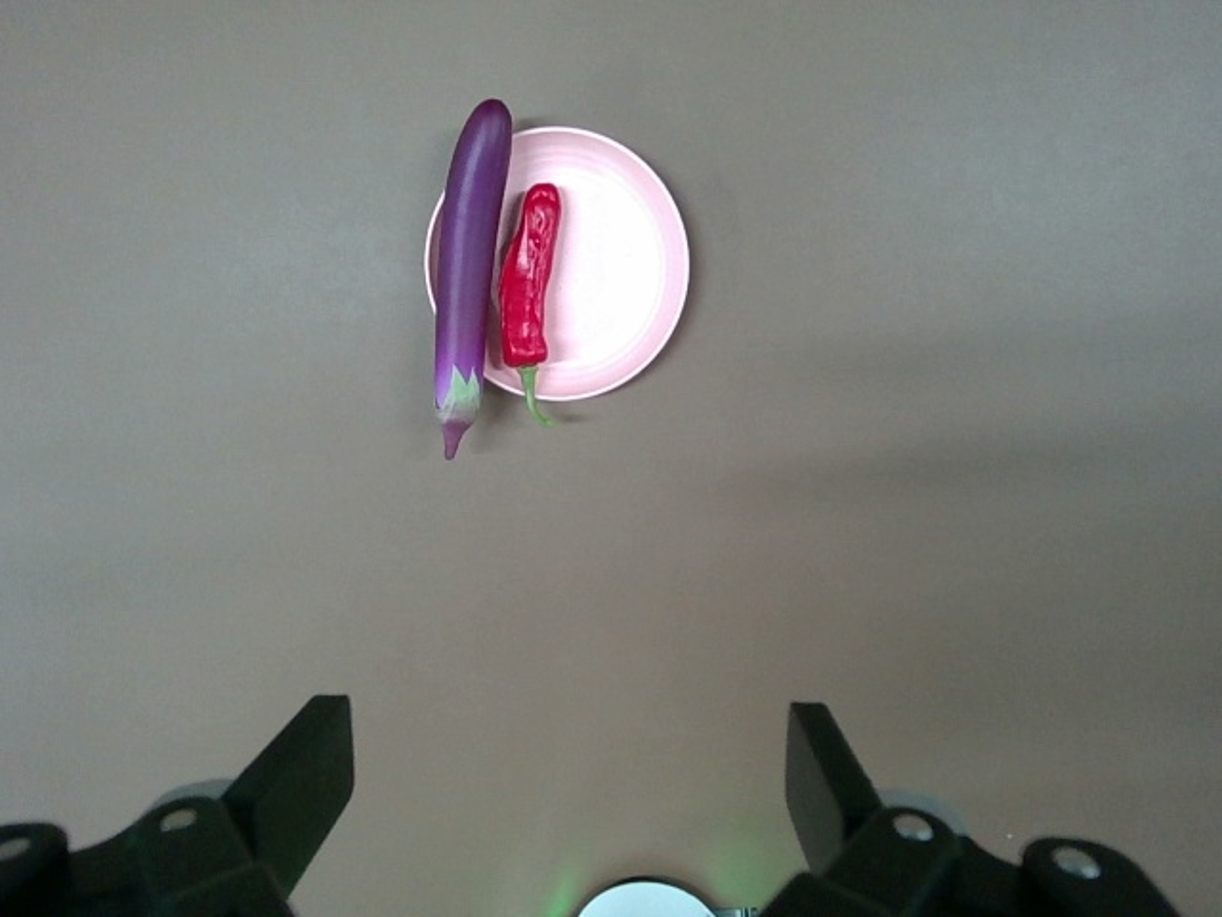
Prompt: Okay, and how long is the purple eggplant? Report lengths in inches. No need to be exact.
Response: 9 inches

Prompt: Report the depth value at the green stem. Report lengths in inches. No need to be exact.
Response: 22 inches

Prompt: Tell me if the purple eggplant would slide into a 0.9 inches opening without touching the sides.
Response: No

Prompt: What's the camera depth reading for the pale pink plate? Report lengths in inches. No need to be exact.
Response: 23 inches

